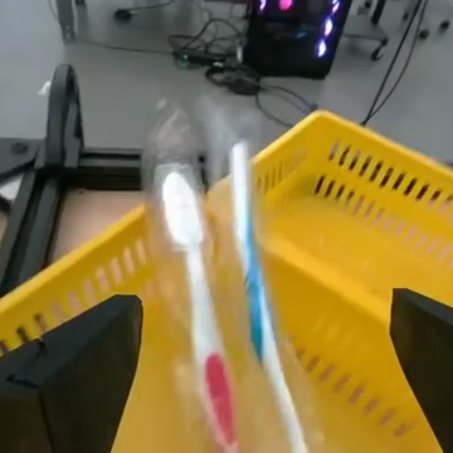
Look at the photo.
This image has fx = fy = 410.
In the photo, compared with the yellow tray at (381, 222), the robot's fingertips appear lower.
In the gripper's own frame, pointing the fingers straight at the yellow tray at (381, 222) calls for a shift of 3.3 inches right and 1.0 inches down.
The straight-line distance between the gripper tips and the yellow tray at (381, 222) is 6.6 inches.
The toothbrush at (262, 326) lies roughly 1.3 inches from the fingertips.
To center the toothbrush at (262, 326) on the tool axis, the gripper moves 0.1 inches right and 0.9 inches down.
